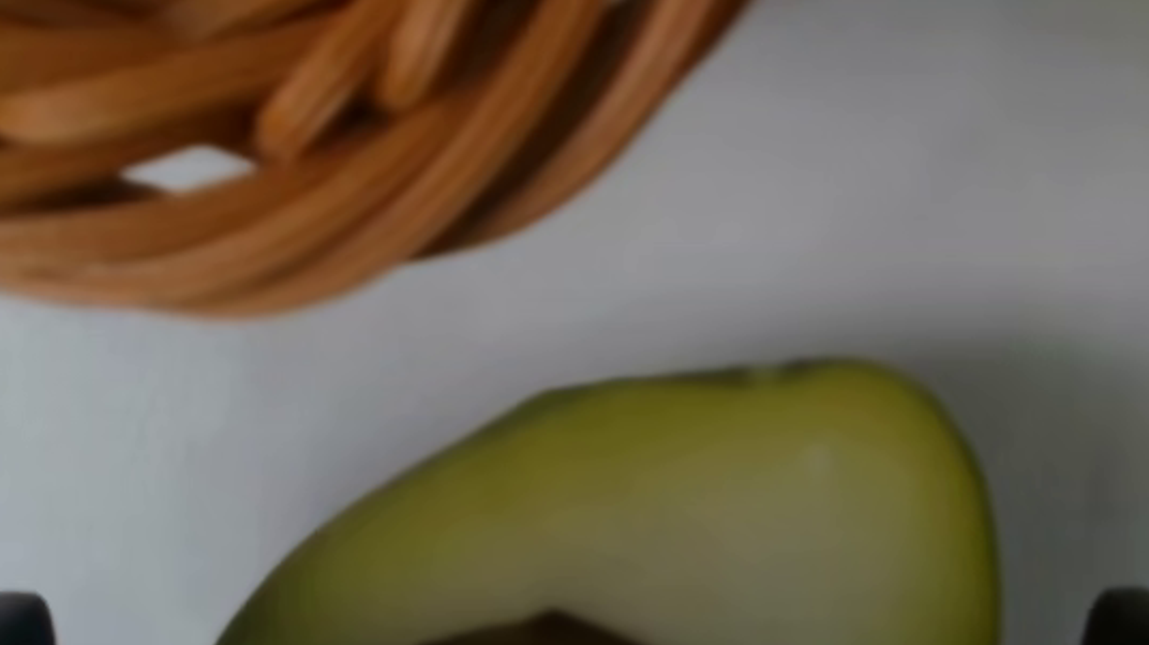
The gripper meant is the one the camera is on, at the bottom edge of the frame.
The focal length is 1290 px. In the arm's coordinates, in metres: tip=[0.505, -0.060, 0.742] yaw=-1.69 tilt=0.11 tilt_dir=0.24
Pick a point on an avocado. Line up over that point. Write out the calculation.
Avocado: at (689, 579)
Spot straight below the gripper: (564, 640)
Offset right in the picture ≈ 0.011 m
Offset up in the picture ≈ 0.007 m
Picture right, in the arm's axes = (cos(yaw), sin(yaw)) = (cos(-1.69), sin(-1.69)) = (-0.119, -0.993)
Picture up, in the arm's axes = (-sin(yaw), cos(yaw)) = (0.993, -0.119)
Move = offset right * picture right + offset up * picture up = 0.011 * (-0.119, -0.993) + 0.007 * (0.993, -0.119) = (0.006, -0.012) m
Target = tip + move = (0.505, -0.060) + (0.006, -0.012) = (0.511, -0.072) m
Length of the move = sqrt(0.006^2 + (-0.012)^2) = 0.013 m
Lined up to begin with (within 0.02 m)? 0.013 < 0.02, so yes
